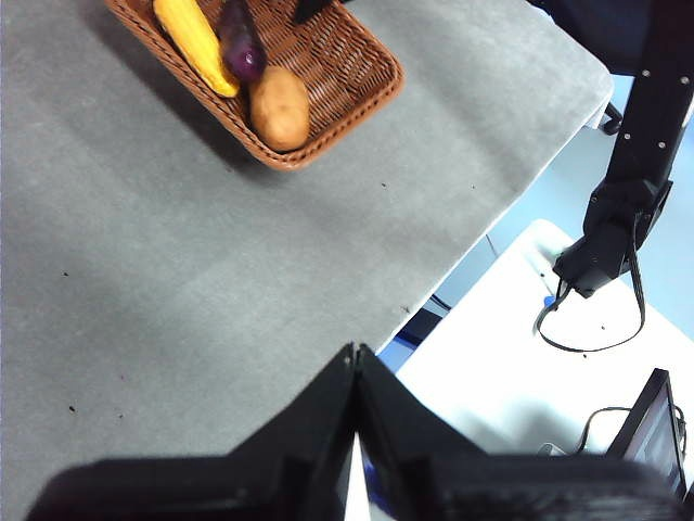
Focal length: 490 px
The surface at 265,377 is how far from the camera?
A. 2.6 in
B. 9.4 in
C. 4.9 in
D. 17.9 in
D
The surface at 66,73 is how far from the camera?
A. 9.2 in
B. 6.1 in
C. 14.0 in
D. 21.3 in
D
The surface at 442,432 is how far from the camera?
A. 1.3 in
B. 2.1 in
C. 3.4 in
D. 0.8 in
C
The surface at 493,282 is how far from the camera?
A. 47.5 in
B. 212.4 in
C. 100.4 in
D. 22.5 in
D
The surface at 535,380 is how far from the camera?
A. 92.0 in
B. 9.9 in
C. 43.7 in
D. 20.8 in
D
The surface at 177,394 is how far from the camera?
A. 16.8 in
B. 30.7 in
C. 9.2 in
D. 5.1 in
A
